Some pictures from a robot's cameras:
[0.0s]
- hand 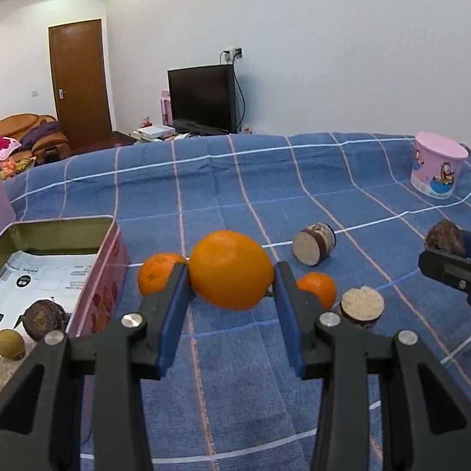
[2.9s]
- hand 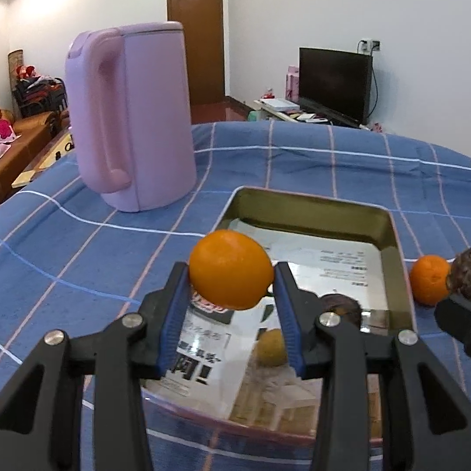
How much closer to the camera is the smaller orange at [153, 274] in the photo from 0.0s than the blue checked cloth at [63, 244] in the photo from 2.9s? 2.1in
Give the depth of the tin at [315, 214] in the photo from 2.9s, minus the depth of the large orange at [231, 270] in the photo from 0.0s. 5.5in
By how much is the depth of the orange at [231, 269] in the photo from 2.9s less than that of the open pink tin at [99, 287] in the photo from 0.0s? 2.6in
